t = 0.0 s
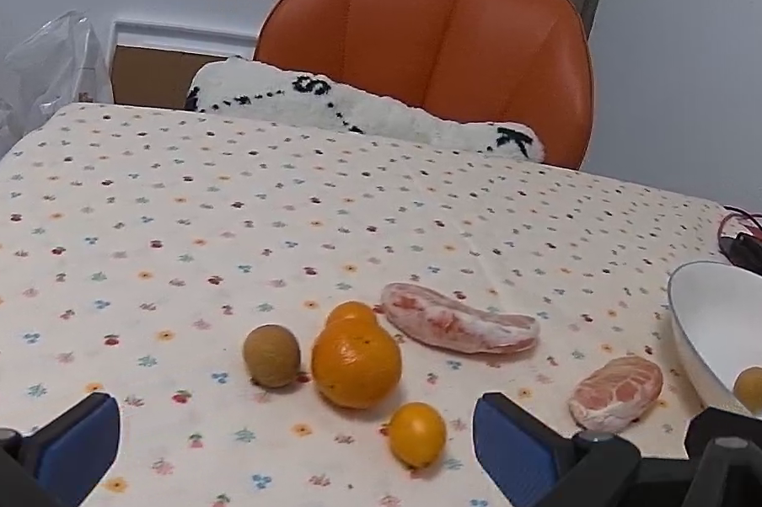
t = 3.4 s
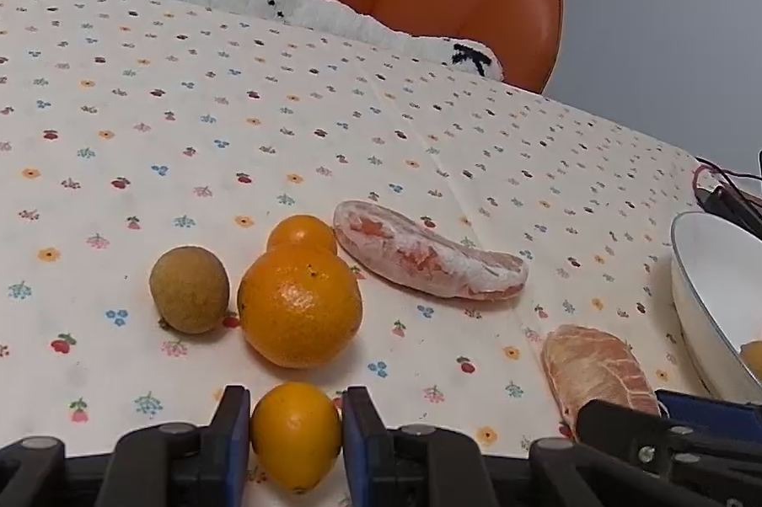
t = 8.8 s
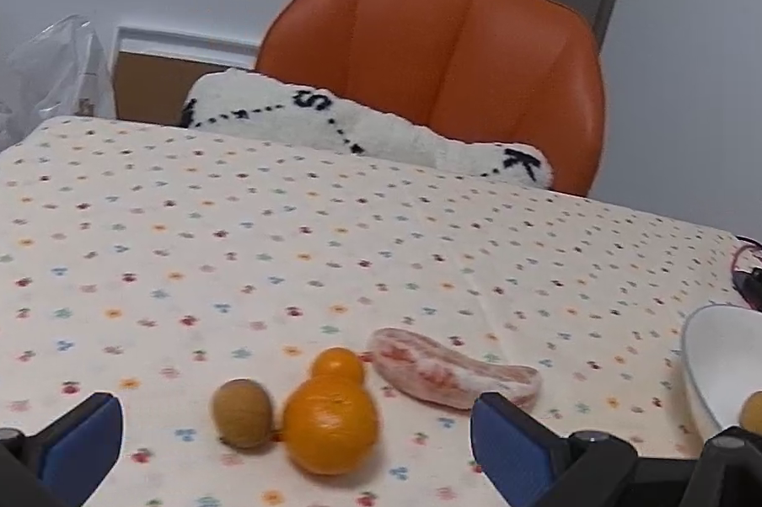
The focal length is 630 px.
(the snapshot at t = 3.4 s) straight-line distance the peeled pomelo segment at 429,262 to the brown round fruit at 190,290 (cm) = 9.7
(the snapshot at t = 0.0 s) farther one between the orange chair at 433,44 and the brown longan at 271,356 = orange chair
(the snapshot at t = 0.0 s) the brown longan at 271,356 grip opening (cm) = 2.5
